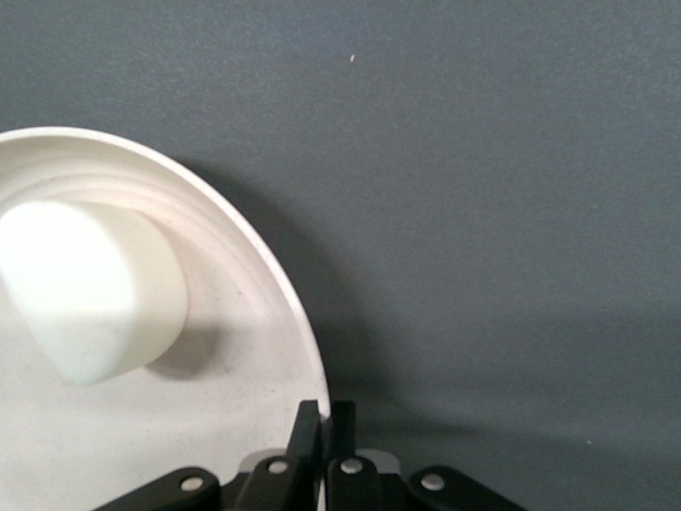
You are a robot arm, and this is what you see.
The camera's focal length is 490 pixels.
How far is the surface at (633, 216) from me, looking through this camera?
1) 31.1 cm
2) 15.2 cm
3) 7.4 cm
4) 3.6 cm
2) 15.2 cm
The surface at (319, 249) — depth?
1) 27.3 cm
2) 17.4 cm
2) 17.4 cm
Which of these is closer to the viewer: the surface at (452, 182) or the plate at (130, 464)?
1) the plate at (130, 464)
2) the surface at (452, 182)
2) the surface at (452, 182)
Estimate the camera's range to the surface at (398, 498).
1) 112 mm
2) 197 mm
1) 112 mm
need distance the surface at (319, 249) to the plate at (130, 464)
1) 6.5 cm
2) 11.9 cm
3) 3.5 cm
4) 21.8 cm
2) 11.9 cm
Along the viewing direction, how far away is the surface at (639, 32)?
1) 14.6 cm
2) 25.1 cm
1) 14.6 cm
